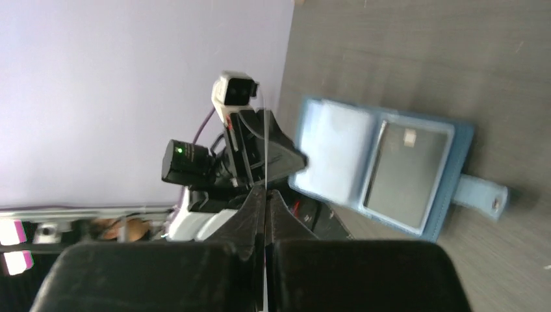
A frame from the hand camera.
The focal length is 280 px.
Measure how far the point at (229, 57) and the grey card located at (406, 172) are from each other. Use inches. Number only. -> 22.2
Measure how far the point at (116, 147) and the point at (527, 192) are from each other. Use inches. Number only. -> 30.8
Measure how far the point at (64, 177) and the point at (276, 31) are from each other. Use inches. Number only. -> 26.0
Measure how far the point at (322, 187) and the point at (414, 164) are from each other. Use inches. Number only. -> 3.5
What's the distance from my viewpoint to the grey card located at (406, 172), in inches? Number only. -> 9.4
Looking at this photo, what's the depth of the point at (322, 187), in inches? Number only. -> 11.3
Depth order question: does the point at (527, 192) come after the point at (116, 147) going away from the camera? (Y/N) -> N
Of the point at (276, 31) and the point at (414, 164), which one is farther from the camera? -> point at (276, 31)
